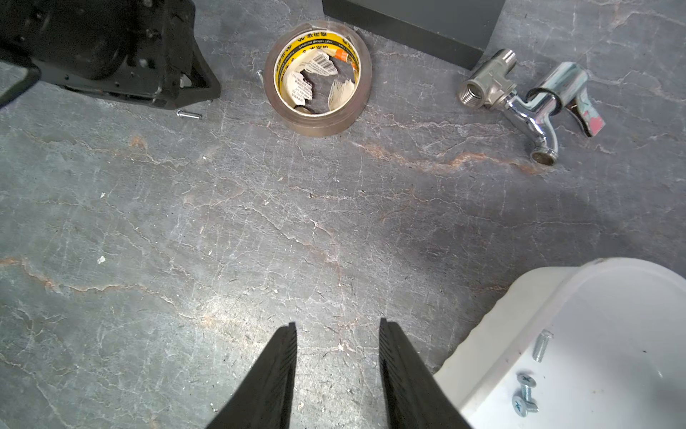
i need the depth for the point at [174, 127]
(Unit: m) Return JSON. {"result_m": 0.242}
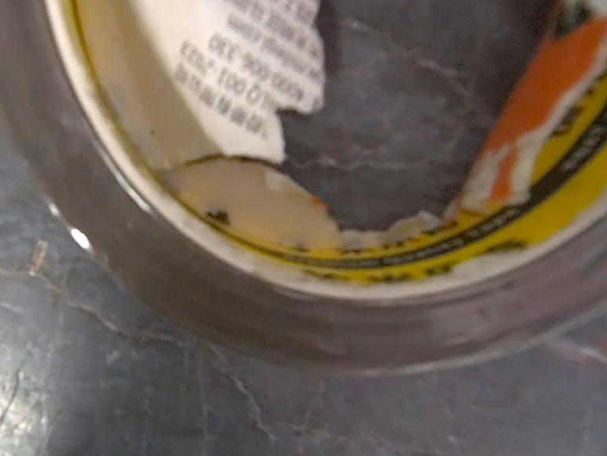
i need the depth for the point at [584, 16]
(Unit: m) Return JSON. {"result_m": 0.084}
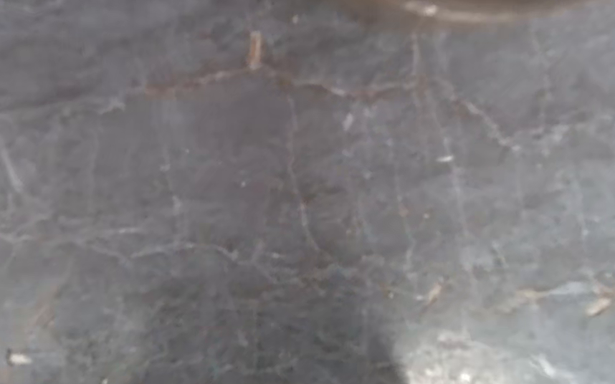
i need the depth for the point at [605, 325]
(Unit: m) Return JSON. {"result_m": 0.095}
